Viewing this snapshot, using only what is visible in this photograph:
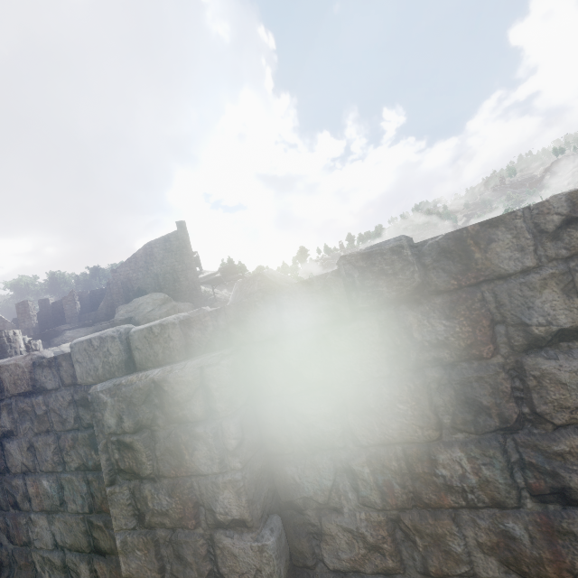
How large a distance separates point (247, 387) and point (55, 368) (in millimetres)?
2169

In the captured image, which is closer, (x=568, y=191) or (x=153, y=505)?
(x=568, y=191)

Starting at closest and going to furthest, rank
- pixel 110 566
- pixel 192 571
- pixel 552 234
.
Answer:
pixel 552 234 → pixel 192 571 → pixel 110 566

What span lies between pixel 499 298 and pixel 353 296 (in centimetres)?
79

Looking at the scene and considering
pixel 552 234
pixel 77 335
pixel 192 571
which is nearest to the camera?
pixel 552 234

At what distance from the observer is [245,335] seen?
2.13 meters

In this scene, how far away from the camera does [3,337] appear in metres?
14.3

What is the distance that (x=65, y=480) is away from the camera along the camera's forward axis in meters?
2.93

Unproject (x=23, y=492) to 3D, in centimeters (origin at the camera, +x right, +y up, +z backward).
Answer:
(-292, -224, -318)

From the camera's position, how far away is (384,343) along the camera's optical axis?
180cm

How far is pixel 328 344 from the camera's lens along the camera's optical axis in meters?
1.92

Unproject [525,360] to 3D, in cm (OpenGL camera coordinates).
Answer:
(127, -39, -156)

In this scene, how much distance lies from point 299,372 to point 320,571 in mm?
1426

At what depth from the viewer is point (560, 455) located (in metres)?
1.52

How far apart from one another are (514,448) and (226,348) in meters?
1.86

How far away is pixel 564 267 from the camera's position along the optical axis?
4.89 ft

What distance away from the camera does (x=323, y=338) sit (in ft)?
6.32

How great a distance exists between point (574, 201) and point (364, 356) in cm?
136

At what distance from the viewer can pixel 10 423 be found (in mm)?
3174

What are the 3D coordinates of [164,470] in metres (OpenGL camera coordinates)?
(-0.88, -1.29, -2.04)

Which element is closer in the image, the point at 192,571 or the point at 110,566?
the point at 192,571

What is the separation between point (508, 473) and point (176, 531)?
85.2 inches

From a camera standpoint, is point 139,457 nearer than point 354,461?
No
